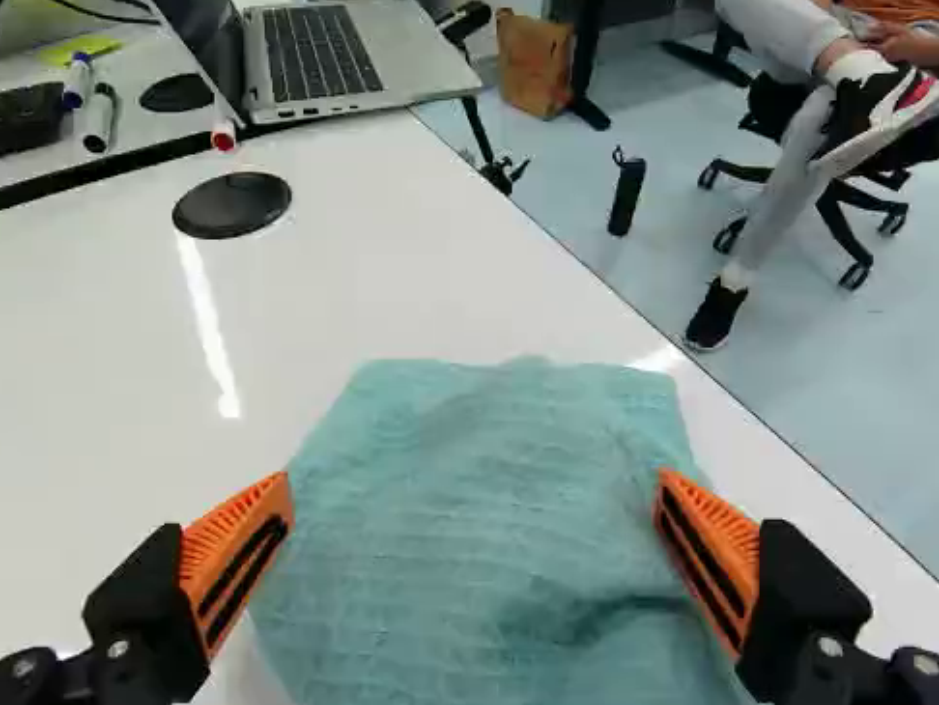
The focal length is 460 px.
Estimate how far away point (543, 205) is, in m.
1.69
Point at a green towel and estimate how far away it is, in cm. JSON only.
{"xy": [491, 557], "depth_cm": 14.8}
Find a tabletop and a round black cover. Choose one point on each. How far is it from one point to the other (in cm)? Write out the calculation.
Tabletop: pixel (43, 381), depth ~ 26.3 cm
Round black cover: pixel (232, 205), depth ~ 35.9 cm
Offset in the image plane ~ 15.0 cm
Depth offset = 35.9 - 26.3 = 9.6 cm
Distance = sqrt(offset in the image plane**2 + depth offset**2) = sqrt(15.0**2 + 9.6**2) = 17.8 cm
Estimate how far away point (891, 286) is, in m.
1.43
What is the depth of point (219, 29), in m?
0.46
